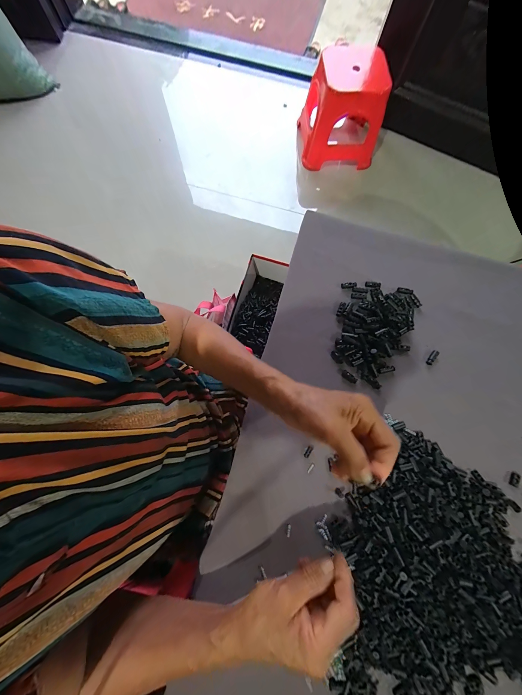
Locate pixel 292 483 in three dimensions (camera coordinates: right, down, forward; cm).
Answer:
(4.4, 19.1, 34.1)

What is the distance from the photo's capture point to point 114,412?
0.214 meters

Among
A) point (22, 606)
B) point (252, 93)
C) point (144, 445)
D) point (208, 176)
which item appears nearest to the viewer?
point (22, 606)

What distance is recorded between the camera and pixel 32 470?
0.143 metres

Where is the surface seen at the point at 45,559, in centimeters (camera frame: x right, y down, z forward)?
(-14.4, 14.2, 16.2)

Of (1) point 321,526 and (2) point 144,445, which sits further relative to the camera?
(1) point 321,526

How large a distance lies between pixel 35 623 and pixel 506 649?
505mm

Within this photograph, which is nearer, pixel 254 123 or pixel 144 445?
pixel 144 445

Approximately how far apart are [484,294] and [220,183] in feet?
6.036

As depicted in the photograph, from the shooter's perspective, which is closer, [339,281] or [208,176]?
[339,281]

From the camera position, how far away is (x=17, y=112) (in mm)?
1288

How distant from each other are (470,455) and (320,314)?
0.991 ft

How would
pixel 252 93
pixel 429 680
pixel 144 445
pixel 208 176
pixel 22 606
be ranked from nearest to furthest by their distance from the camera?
1. pixel 22 606
2. pixel 144 445
3. pixel 429 680
4. pixel 252 93
5. pixel 208 176

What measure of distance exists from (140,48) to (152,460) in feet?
7.305

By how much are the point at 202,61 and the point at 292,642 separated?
211.8 cm

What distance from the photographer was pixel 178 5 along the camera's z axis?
4.829 ft

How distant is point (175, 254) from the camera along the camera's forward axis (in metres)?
1.900

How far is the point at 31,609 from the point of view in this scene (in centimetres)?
15.9

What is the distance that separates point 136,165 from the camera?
147.9 centimetres

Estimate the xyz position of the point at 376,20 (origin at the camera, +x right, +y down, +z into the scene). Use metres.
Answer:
(0.663, -1.870, 1.386)

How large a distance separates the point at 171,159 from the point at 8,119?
872 millimetres

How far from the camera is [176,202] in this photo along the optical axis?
1624mm

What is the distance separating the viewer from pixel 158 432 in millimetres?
251
